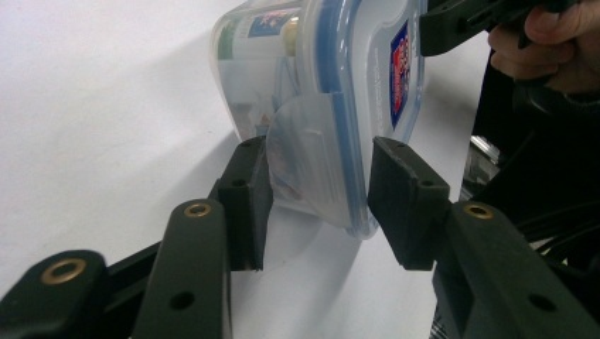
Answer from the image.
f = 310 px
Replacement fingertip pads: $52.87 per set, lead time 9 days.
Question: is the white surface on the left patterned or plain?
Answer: It's plain, with no printed pattern on it.

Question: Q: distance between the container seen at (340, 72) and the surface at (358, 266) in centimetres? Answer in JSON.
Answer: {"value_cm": 10}

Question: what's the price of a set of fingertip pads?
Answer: A set costs $52.87.

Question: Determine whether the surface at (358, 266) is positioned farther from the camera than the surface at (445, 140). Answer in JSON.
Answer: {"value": false}

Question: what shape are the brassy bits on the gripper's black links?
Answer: They're round, like small rings.

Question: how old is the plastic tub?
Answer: Can't tell its age from the photo.

